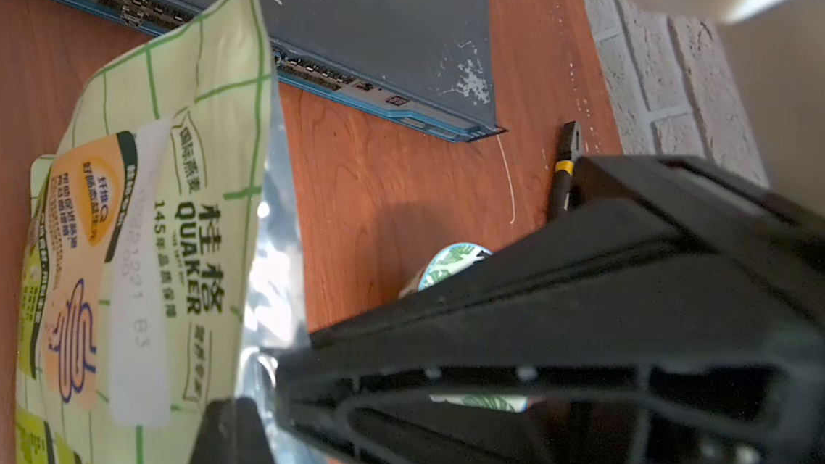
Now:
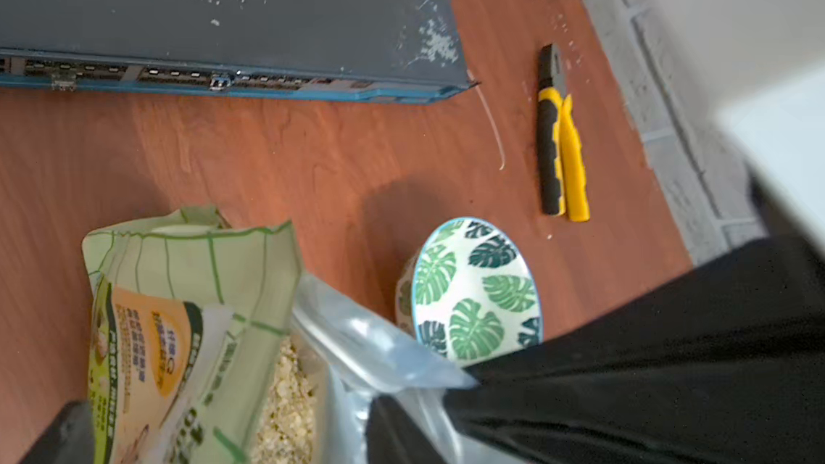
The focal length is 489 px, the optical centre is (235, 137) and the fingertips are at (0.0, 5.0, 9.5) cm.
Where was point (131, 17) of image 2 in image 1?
out of view
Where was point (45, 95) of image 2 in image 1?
[111, 27]
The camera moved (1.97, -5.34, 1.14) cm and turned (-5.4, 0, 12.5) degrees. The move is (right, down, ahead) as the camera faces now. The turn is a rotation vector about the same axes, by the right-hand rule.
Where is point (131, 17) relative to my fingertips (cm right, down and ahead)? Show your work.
Same point in image 1: out of view, so can't triangulate
Depth ≈ 29.3 cm
Right of the camera ≈ -6.2 cm
Down from the camera ≈ -6.7 cm
Offset = (right, down, depth) − fingertips = (-6.2, -6.7, 29.3) − (0.0, 5.0, 9.5) = (-6.2, -11.7, 19.8) cm
If I closed now, would that point be between the fingertips? no
